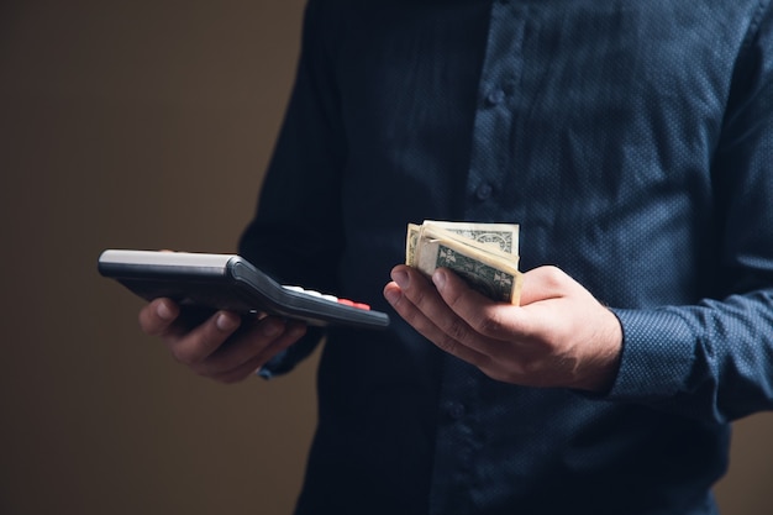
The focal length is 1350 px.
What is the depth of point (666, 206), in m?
1.01
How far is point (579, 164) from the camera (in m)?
1.02
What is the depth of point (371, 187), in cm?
111.5
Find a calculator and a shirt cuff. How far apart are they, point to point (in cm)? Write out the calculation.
Calculator: pixel (229, 288), depth ≈ 89.8 cm
Shirt cuff: pixel (653, 356), depth ≈ 91.5 cm
Difference across the image ≈ 29.0 cm
Depth difference = 91.5 - 89.8 = 1.7 cm
Total distance = √(difference across the image² + depth difference²) = √(29.0² + 1.7²) = 29.0 cm
